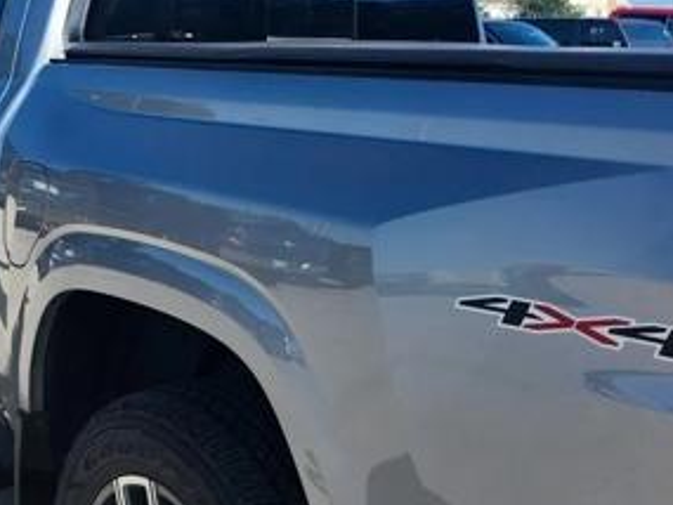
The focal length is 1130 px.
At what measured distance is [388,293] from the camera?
175 cm

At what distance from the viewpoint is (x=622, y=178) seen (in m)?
1.51

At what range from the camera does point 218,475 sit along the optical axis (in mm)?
2106

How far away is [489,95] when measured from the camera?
1.70 meters

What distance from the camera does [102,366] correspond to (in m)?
2.74

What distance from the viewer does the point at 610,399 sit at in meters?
1.52

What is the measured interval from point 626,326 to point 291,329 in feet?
2.04

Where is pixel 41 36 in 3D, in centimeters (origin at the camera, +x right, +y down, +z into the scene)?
(-74, -54, 275)

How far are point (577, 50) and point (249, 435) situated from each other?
0.95 metres

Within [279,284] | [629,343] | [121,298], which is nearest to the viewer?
[629,343]

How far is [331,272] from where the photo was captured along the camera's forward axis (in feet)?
6.03

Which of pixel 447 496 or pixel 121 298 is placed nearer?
pixel 447 496

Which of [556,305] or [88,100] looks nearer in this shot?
[556,305]

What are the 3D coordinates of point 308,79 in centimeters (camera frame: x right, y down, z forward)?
(-5, -31, 200)

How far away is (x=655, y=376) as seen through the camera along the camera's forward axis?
4.86 feet

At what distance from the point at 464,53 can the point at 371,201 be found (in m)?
0.28

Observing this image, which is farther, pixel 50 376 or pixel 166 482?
pixel 50 376

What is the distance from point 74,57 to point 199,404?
3.21ft

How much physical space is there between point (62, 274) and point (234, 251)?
2.01ft

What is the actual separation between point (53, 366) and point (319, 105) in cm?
110

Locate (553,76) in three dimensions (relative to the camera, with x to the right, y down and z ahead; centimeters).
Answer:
(31, -25, 164)

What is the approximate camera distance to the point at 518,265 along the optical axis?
160 cm

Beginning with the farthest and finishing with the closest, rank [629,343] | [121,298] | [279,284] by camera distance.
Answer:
[121,298], [279,284], [629,343]
